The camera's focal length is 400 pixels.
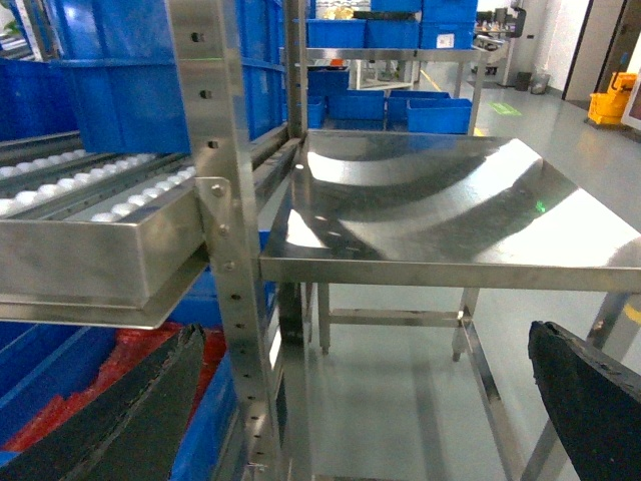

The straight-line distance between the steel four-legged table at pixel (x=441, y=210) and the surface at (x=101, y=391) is 74.2 centimeters.
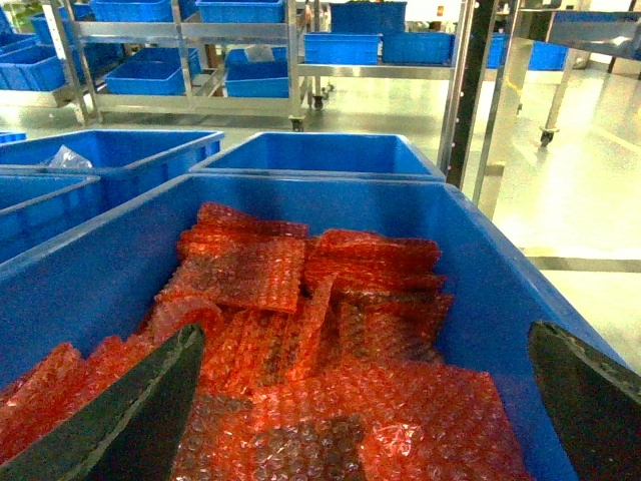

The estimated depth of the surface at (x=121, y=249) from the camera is 36.1 centimeters.
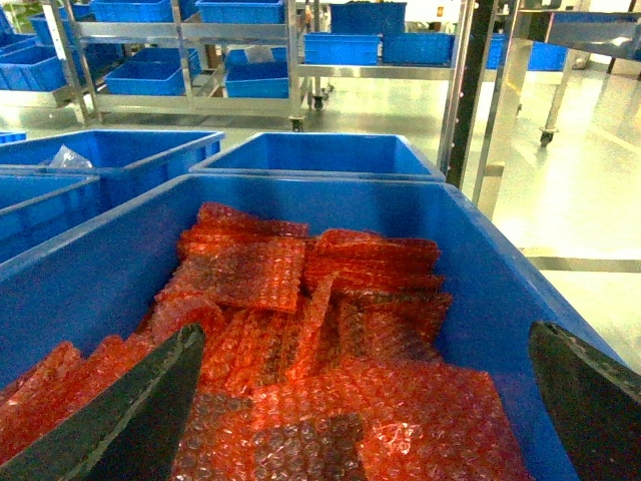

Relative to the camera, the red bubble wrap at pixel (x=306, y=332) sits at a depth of 32.8 centimeters.
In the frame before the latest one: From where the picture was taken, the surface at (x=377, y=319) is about 39.7 centimeters away.
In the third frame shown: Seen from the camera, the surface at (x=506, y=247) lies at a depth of 30.3 centimeters.
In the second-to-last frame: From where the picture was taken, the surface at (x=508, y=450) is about 22.1 centimeters away.
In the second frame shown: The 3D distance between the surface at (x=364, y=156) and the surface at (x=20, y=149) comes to 70.5 centimeters.
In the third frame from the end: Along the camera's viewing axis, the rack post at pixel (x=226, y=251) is 47.2 centimeters out.
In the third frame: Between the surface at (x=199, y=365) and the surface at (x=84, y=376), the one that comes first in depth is the surface at (x=199, y=365).
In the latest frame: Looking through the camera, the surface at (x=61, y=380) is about 25.1 centimeters away.
